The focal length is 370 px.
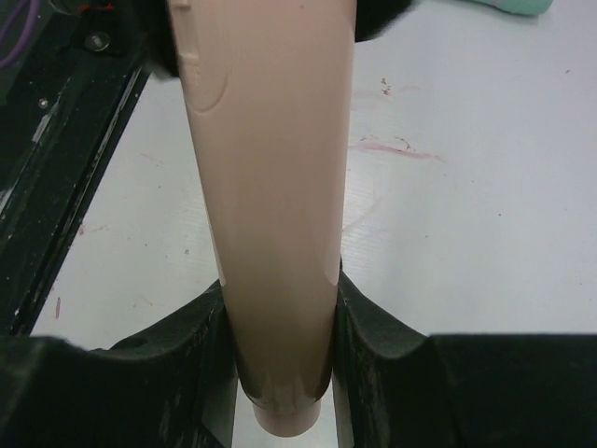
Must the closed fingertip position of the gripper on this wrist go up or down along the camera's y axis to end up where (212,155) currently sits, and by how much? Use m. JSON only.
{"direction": "up", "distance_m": 0.033}

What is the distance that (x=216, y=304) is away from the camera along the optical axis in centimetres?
10.2

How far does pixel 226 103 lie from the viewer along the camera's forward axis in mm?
62

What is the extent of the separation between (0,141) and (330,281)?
1.563ft

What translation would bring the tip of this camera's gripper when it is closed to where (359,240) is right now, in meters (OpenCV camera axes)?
(0.066, -0.005, 0.229)

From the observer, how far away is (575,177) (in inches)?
16.01

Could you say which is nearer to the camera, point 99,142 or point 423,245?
point 423,245

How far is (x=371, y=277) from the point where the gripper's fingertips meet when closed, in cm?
23.2

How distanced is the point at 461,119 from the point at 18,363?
1.544 feet

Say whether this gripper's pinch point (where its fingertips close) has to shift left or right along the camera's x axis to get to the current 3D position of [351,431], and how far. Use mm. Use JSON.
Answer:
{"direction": "right", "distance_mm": 17}

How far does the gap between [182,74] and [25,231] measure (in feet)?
1.342

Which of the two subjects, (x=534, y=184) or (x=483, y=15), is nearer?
(x=534, y=184)

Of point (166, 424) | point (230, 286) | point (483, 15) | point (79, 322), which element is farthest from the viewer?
point (483, 15)

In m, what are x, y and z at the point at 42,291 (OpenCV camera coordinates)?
(-0.254, 0.064, 0.355)

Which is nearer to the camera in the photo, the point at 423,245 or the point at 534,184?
the point at 423,245

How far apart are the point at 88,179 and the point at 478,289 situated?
16.81 inches

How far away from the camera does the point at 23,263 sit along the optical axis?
1.190 ft

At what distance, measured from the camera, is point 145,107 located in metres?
0.425

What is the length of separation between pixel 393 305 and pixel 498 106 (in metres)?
0.277

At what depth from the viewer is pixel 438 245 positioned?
0.378 meters

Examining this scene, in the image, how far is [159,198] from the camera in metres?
0.389

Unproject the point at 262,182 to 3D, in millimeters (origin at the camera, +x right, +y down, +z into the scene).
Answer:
(-7, -8, 69)

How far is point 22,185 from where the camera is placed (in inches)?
15.35

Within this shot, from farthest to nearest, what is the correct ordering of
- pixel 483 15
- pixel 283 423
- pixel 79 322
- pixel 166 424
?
pixel 483 15 > pixel 79 322 > pixel 283 423 > pixel 166 424

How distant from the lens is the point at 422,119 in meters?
0.428

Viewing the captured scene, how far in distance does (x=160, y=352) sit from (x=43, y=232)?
1.280 ft

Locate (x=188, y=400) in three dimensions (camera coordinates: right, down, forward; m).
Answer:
(-0.022, 0.034, 0.072)
